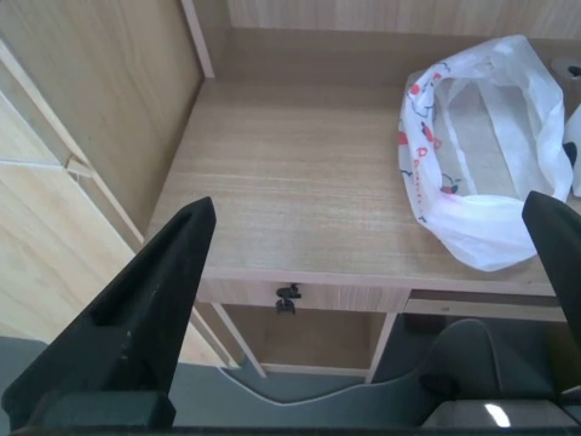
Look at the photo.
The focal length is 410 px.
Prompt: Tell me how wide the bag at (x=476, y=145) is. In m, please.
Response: Approximately 0.201m

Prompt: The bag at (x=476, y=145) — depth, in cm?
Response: Approximately 54.4cm

